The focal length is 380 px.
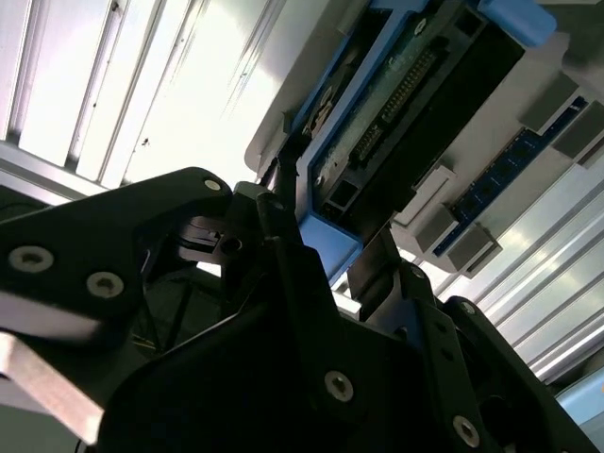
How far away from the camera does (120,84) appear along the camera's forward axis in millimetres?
243

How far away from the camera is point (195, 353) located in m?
0.067

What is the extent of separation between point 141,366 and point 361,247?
0.244 feet

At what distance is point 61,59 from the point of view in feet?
0.767

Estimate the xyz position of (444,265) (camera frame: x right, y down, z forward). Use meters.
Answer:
(0.123, 0.035, 0.319)

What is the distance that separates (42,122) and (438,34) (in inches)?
10.47

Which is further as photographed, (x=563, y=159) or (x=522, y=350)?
(x=522, y=350)

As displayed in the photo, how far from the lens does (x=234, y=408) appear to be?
0.200 feet

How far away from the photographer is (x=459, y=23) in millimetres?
92

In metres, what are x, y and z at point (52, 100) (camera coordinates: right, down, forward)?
(-0.165, -0.083, 0.247)

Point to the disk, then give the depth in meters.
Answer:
(406, 85), 0.101 meters

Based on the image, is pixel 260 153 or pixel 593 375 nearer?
pixel 260 153

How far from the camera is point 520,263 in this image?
1.080 feet

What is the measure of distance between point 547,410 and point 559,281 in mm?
314

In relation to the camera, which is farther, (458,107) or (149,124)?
(149,124)

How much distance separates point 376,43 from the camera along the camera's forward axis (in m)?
0.125

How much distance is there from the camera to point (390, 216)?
0.379 ft
